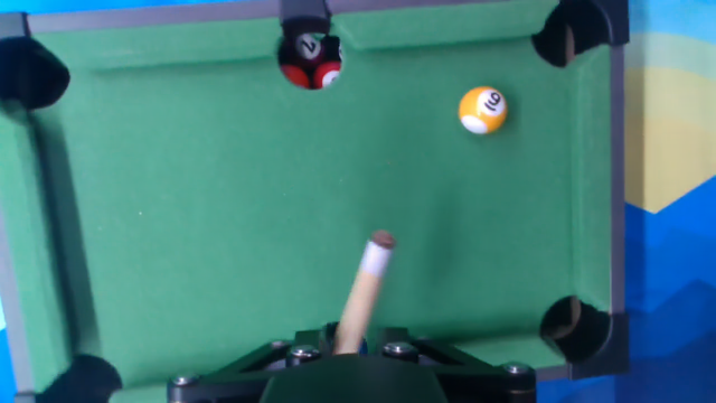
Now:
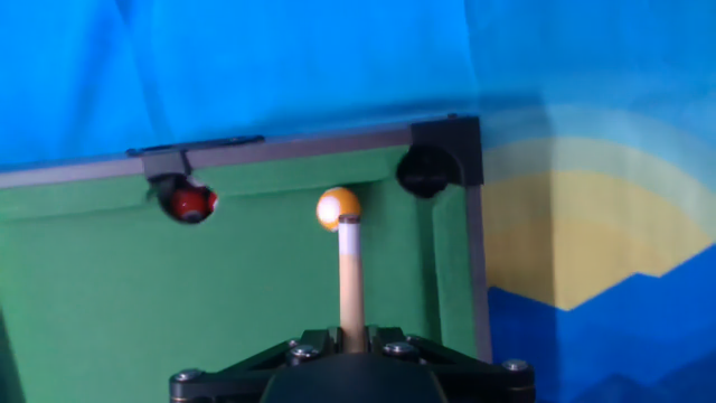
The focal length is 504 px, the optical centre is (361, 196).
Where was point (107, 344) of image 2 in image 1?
[204, 227]
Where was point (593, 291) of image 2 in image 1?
[678, 193]
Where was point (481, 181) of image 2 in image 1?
[626, 39]
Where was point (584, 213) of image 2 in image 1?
[674, 112]
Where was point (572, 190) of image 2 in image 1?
[664, 88]
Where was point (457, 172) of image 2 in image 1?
[605, 28]
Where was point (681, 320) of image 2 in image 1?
out of view
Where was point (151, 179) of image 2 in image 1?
[285, 24]
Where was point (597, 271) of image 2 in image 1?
[683, 172]
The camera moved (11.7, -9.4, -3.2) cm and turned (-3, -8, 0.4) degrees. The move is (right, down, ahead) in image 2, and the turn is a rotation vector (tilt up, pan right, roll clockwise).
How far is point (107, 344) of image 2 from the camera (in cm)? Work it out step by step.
In image 1: (204, 227)
Lens distortion: small
With the camera's turn undone = (204, 227) rotated by (3, 8, -0.4) degrees = (279, 201)
Parallax in x = 279 - 107 = 172 px
Pixels from centre = 279 - 361 = -82 px
Depth = (focal length × move right - pixels from centre × move ahead) / parallax = (504 × 11.7 - (-82) × (-3.2)) / 172 = (5896.8 - 262.4) / 172 = 5634.4 / 172 = 32.8 cm
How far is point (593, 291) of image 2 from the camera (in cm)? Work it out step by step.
In image 1: (678, 193)
Lens distortion: small
With the camera's turn undone = (678, 193) rotated by (3, 8, -0.4) degrees = (787, 162)
Parallax in x = 787 - 593 = 194 px
Pixels from centre = 787 - 361 = 426 px
Depth = (focal length × move right - pixels from centre × move ahead) / parallax = (504 × 11.7 - 426 × (-3.2)) / 194 = (5896.8 - (-1363.2)) / 194 = 7260 / 194 = 37.4 cm
